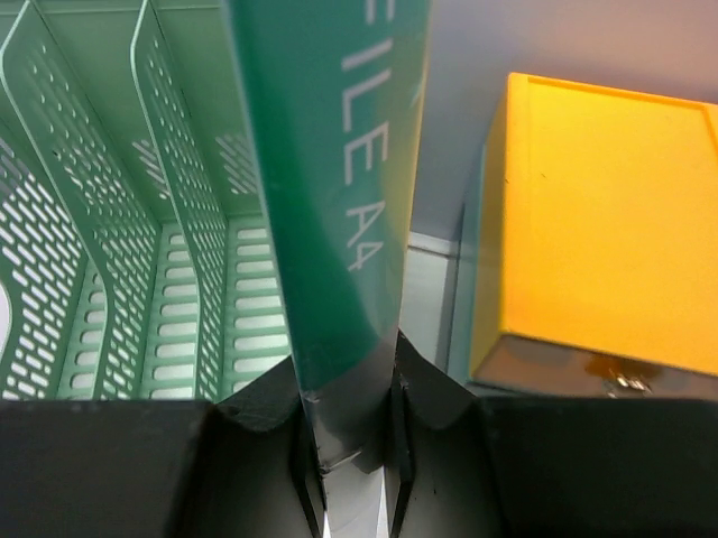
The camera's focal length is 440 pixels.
Who is nearer to the camera, the green folder located at <337, 168> or the point at <193, 94>? Answer in a sentence.
The green folder located at <337, 168> and the point at <193, 94> differ in depth, and the closer of them is the green folder located at <337, 168>.

Given 28 centimeters, is the point at <481, 151> nearer the camera than that?
Nope

Does the point at <24, 429> lie farther from the camera than the point at <190, 225>?
Nope

Checking: how far is the point at <453, 262> from my camera right now? Give it in centimetres. Round it. Answer in a sentence.
Seen from the camera, the point at <453, 262> lies at a depth of 52 centimeters.

